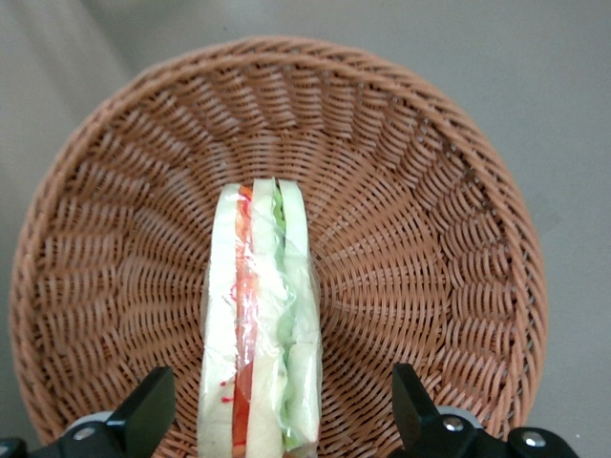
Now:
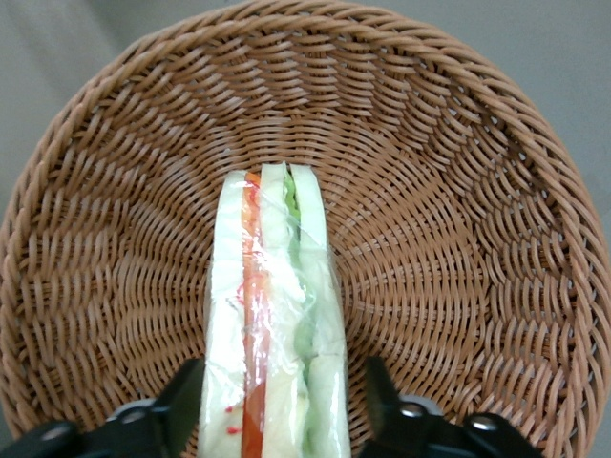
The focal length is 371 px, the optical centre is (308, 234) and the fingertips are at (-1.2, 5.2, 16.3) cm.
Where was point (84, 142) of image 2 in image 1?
[97, 156]
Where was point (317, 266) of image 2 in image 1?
[298, 270]
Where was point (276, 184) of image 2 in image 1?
[266, 197]
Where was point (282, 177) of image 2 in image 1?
[271, 192]
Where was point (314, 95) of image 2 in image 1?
[301, 119]
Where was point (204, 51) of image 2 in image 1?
[206, 79]
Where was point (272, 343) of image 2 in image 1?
[259, 332]
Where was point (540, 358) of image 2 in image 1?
[489, 351]
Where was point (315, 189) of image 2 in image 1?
[300, 202]
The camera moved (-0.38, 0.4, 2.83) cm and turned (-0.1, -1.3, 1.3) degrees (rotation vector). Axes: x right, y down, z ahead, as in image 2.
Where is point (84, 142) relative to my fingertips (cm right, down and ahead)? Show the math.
Match in image 1: (97, 156)
Lens distortion: small
Without the rotation = (97, 156) rotated by (0.1, 1.3, -1.3) degrees = (106, 161)
Disparity in x = 106 − 84 = 22 px
Pixels from centre = 106 − 308 = -202 px
Depth = (focal length × move right − pixels from centre × move ahead) ÷ disparity = (371 × (-0.38) − (-202) × 2.83) ÷ 22 = (-140.98 − (-571.66)) ÷ 22 = 430.68 ÷ 22 = 19.6 cm
Right of the camera = (x − centre x) × depth ÷ focal length = (84 − 308) × 19.6 ÷ 371 = -11.8 cm
Down from the camera = (y − centre y) × depth ÷ focal length = (142 − 234) × 19.6 ÷ 371 = -4.9 cm
Offset = (right, down, depth) − fingertips = (-11.8, -4.9, 19.6) − (-1.2, 5.2, 16.3) = (-10.6, -10.1, 3.3) cm
Between the fingers? no
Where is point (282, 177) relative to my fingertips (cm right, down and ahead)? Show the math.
Match in image 1: (271, 192)
Lens distortion: small
Without the rotation = (271, 192) rotated by (0.1, 1.3, -1.3) degrees = (279, 192)
Disparity in y = 192 − 177 = 15 px
Pixels from centre = 192 − 234 = -42 px
Depth = (focal length × move down − pixels from centre × move ahead) ÷ disparity = (371 × 0.4 − (-42) × 2.83) ÷ 15 = (148.4 − (-118.86)) ÷ 15 = 267.26 ÷ 15 = 17.8 cm
Right of the camera = (x − centre x) × depth ÷ focal length = (282 − 308) × 17.8 ÷ 371 = -1.2 cm
Down from the camera = (y − centre y) × depth ÷ focal length = (177 − 234) × 17.8 ÷ 371 = -2.7 cm
Offset = (right, down, depth) − fingertips = (-1.2, -2.7, 17.8) − (-1.2, 5.2, 16.3) = (0.0, -7.9, 1.5) cm
Between the fingers? no
